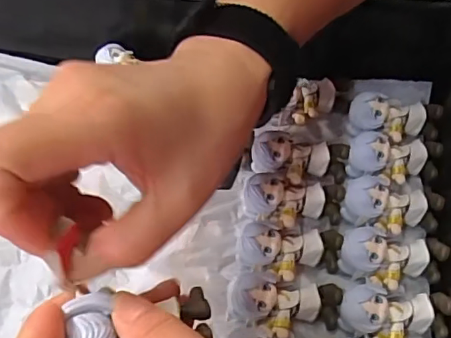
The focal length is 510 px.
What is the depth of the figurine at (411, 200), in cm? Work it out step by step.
Endpoints: (343, 200), (443, 202)
Real size ≈ 6.3 cm
Size in pixels = sqrt((443 - 343)^2 + (202 - 200)^2) = 100 px
Depth = focal length * real size / size in pixels = 510 * 6.3 / 100 = 32.1 cm
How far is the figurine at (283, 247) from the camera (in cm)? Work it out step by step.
Endpoints: (237, 248), (338, 257)
Real size ≈ 6.1 cm
Size in pixels = sqrt((338 - 237)^2 + (257 - 248)^2) = 101 px
Depth = focal length * real size / size in pixels = 510 * 6.1 / 101 = 30.8 cm
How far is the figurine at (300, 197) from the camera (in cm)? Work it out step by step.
Endpoints: (243, 193), (340, 208)
Real size ≈ 6.2 cm
Size in pixels = sqrt((340 - 243)^2 + (208 - 193)^2) = 98 px
Depth = focal length * real size / size in pixels = 510 * 6.2 / 98 = 32.3 cm
